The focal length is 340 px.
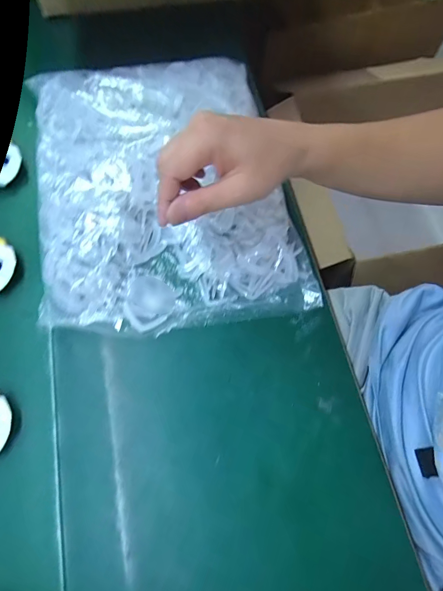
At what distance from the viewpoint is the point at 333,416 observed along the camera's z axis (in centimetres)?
33.4

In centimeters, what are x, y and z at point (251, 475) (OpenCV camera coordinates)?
(2.8, 16.8, 31.5)

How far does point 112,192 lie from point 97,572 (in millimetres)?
364

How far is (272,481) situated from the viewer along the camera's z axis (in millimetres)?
314

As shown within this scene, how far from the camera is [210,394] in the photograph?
0.34 metres

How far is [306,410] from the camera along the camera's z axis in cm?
33.5

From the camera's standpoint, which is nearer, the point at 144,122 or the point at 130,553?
the point at 130,553

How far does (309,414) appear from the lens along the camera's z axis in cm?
33.4

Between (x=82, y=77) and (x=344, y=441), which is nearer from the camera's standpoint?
(x=344, y=441)

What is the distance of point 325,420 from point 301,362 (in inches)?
2.33

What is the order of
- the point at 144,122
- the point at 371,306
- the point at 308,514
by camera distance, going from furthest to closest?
the point at 371,306
the point at 144,122
the point at 308,514

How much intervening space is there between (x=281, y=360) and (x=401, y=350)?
0.500 ft

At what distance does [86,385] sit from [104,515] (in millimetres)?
119

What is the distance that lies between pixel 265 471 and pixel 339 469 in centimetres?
6.9

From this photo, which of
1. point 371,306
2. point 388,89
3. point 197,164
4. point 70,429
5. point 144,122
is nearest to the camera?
point 197,164

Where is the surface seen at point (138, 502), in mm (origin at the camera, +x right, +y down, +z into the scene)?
(-75, 187, 304)

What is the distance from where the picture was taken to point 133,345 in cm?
34.6

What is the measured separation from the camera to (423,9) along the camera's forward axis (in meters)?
0.73

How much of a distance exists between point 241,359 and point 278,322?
58 millimetres

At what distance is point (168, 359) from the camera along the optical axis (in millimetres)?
346

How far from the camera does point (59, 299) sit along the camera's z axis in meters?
0.36

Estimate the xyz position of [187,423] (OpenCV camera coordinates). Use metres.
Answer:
(-0.033, 0.125, 0.329)

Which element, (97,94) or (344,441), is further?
(97,94)
